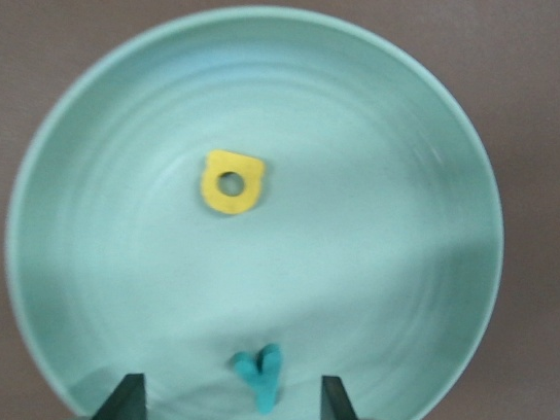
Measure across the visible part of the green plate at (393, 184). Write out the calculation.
Physical size ≈ 19.5 cm
Edges: (28, 347), (478, 137)
Size in the image = √((478 − 28)² + (347 − 137)²) = 497 px
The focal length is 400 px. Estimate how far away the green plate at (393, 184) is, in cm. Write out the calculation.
Distance from the camera = focal length × physical size / size in the image = 400 × 19.5 / 497 = 15.7 cm
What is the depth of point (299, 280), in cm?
18.5
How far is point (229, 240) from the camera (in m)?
0.179
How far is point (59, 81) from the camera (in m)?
0.164
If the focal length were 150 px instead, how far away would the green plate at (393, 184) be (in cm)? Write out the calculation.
Distance from the camera = focal length × physical size / size in the image = 150 × 19.5 / 497 = 5.9 cm
